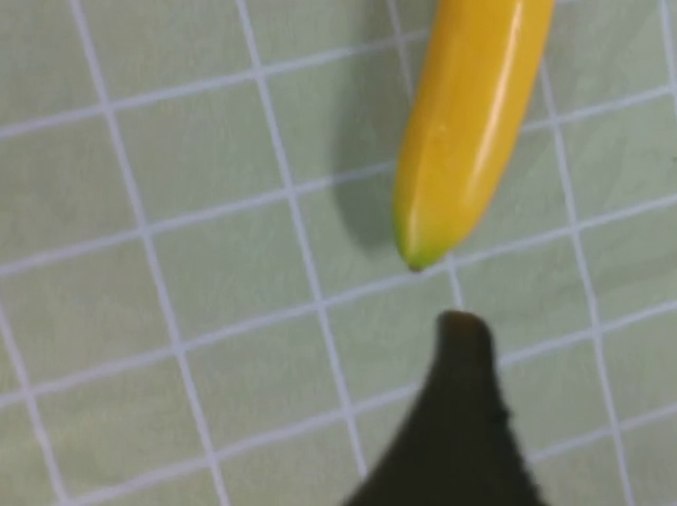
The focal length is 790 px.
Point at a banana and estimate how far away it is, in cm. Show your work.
Pixel: (494, 15)
Edges: (424, 68), (532, 86)
Span in the image = √((532 - 424)² + (86 - 68)²) = 109 px
Real span ≈ 3.4 cm
Depth = focal length × real span / span in the image = 790 × 3.4 / 109 = 24.6 cm
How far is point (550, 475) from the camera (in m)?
0.301
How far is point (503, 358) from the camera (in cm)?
29.1
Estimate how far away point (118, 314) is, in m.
0.261
